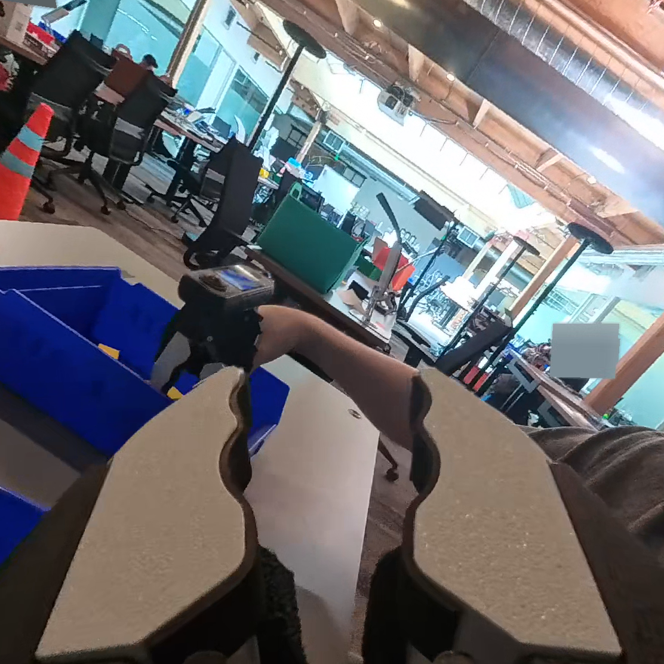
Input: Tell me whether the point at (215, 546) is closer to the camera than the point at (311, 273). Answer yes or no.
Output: Yes
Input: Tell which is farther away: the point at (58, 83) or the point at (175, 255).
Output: The point at (175, 255) sits farther back.
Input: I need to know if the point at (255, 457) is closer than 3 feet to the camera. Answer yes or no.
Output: Yes
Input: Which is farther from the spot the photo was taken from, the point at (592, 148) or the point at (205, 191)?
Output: The point at (205, 191) is deeper.
